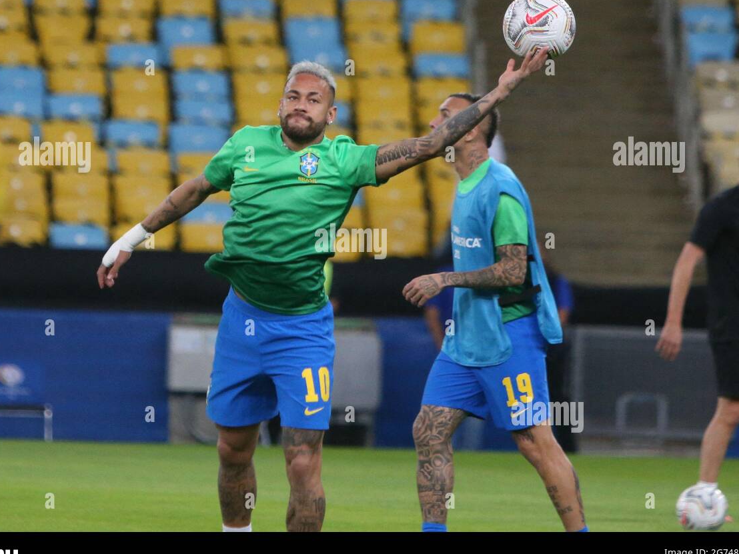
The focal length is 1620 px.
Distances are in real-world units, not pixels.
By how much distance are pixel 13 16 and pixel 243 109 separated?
340cm

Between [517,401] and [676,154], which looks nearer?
[517,401]

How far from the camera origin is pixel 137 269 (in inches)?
611

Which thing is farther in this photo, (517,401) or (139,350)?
(139,350)

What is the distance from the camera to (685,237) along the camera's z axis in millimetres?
20029

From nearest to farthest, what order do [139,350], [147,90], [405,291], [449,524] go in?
1. [405,291]
2. [449,524]
3. [139,350]
4. [147,90]

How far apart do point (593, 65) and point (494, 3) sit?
1.73 meters

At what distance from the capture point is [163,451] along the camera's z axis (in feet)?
48.1

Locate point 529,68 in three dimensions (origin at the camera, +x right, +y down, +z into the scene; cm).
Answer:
(72, -94, 729)

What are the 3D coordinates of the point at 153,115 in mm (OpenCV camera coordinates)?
(-2662, -1994, 19934)

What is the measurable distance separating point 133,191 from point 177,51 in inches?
131

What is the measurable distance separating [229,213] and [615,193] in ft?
17.8

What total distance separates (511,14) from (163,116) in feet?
40.4

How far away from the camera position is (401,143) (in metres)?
7.55

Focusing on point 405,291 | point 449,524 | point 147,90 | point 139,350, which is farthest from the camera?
point 147,90

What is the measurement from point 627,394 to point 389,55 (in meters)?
7.07

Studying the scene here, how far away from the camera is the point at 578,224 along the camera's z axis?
2001cm

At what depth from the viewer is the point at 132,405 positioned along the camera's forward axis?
1560 cm

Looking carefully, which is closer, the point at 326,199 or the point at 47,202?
the point at 326,199

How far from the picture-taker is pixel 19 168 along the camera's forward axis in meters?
18.0

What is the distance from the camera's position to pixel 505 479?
43.7 feet

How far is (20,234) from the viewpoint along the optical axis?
17.5 m

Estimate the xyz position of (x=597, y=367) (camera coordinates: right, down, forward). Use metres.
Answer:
(2.26, 0.90, 16.06)
